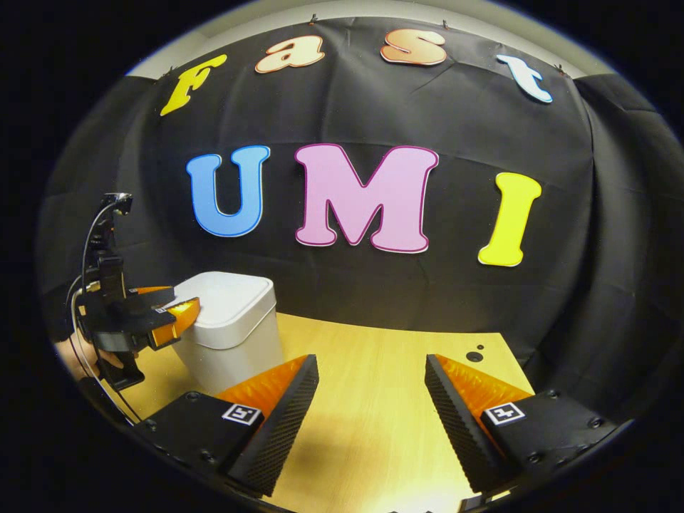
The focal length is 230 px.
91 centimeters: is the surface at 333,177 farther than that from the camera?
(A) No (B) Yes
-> (A)
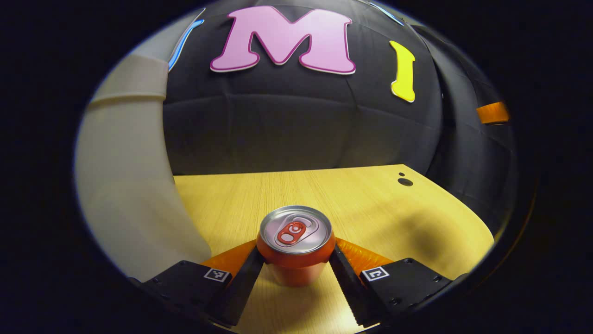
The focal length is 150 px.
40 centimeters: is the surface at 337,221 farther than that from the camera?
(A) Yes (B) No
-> (B)
